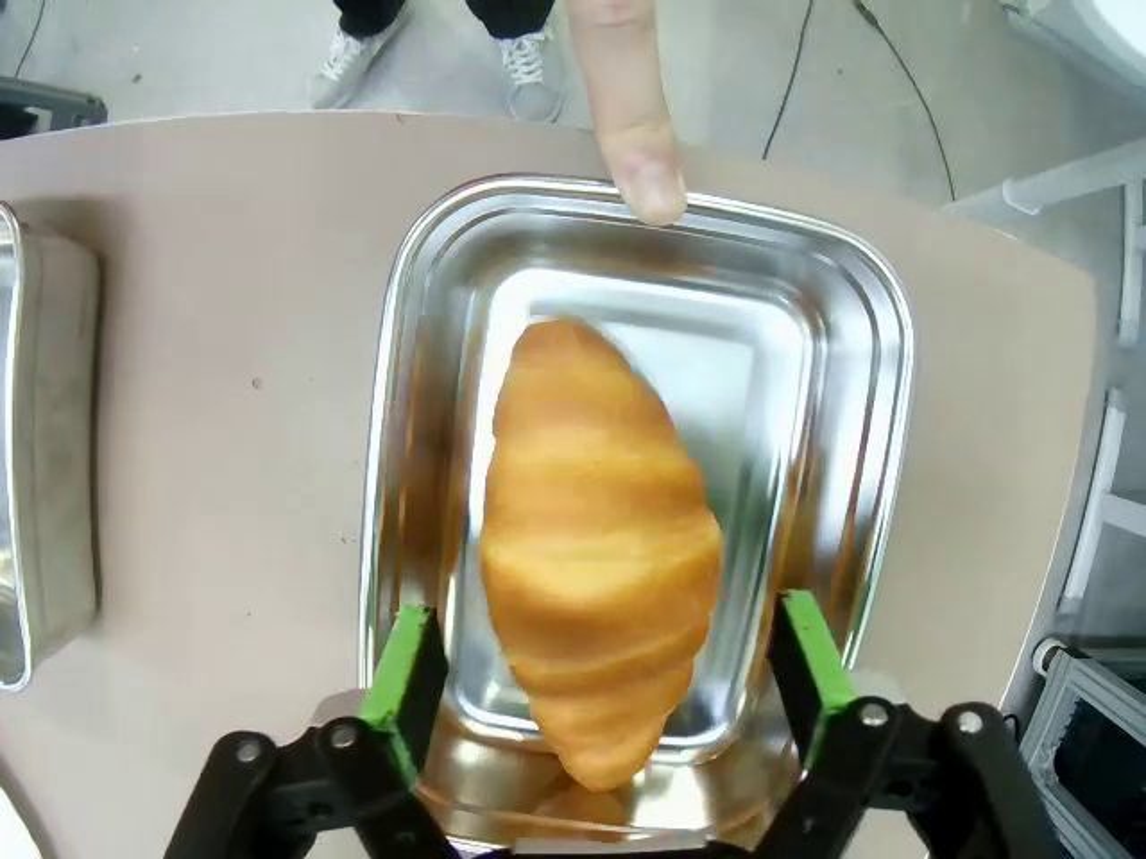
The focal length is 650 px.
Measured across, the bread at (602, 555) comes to 0.063 meters.
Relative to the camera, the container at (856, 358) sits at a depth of 0.162 meters.
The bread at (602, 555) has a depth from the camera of 0.154 meters.
